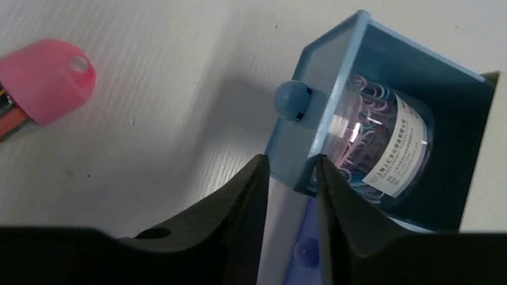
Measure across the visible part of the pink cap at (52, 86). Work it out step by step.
Real size ≈ 4.1 cm
Edges: (29, 45), (67, 112)
Size in the image = √((67 − 29)² + (112 − 45)²) = 77 px
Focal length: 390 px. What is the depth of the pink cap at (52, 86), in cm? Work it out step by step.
Distance from the camera = focal length × real size / size in the image = 390 × 4.1 / 77 = 20.8 cm
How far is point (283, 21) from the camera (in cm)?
29.9
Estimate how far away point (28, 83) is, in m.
0.203
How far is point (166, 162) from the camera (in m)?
0.265
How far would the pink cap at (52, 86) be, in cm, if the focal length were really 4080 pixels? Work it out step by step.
Distance from the camera = focal length × real size / size in the image = 4080 × 4.1 / 77 = 217.2 cm
